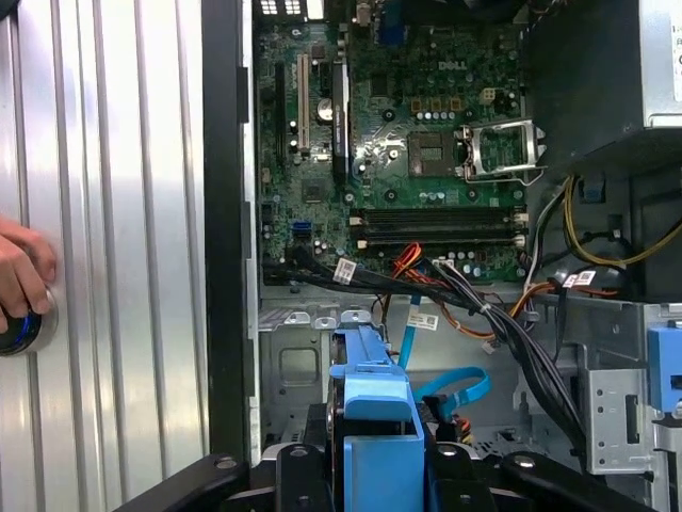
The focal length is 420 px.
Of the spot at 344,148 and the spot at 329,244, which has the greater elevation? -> spot at 344,148
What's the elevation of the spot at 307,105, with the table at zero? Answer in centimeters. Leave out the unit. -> 3.0
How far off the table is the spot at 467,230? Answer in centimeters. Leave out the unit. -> 2.3
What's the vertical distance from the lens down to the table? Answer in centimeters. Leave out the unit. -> 40.3
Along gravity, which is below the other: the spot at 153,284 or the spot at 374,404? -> spot at 153,284
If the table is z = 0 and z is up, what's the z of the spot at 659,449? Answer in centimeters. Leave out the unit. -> 15.7
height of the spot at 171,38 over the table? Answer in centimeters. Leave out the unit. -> 0.0
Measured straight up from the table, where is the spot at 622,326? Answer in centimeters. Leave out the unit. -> 13.9
